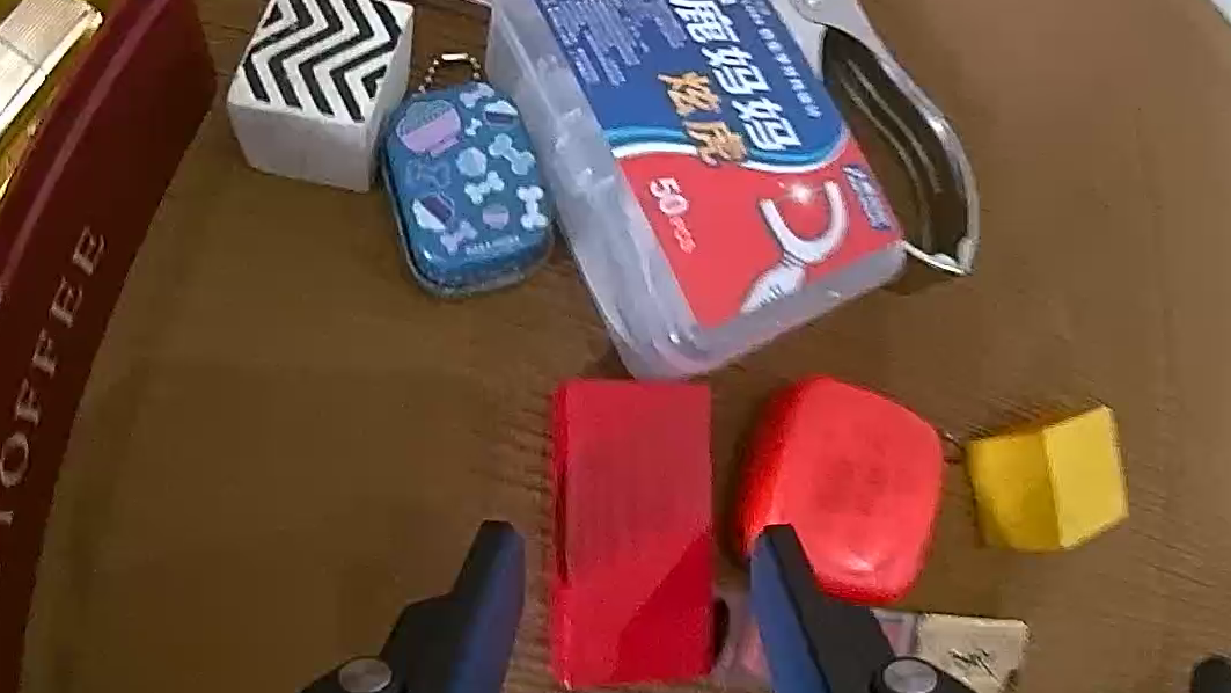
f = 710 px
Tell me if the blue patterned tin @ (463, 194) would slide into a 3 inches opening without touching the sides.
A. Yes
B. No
A.
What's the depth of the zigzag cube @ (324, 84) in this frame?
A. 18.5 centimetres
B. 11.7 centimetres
B.
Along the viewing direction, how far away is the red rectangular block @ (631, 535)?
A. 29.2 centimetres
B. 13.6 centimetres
B.
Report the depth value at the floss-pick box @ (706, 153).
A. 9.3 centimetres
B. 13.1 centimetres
B.
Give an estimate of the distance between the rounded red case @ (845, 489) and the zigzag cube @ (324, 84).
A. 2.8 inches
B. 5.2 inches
B.
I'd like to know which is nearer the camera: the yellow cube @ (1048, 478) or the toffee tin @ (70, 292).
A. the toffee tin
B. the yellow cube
A.
